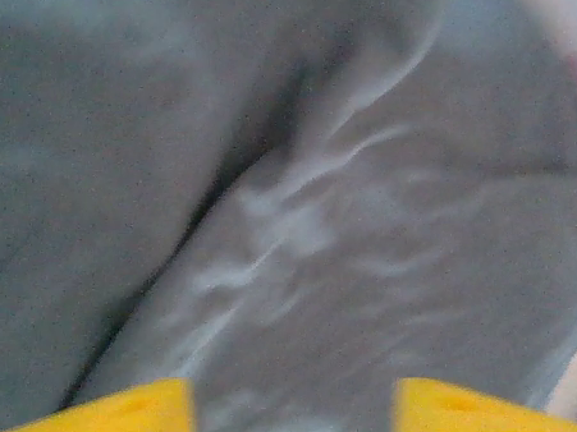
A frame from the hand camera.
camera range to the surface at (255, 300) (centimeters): 26.9
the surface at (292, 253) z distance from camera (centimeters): 27.6
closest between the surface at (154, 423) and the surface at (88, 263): surface at (154, 423)
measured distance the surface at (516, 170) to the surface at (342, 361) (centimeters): 19.9
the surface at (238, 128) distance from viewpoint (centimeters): 24.0
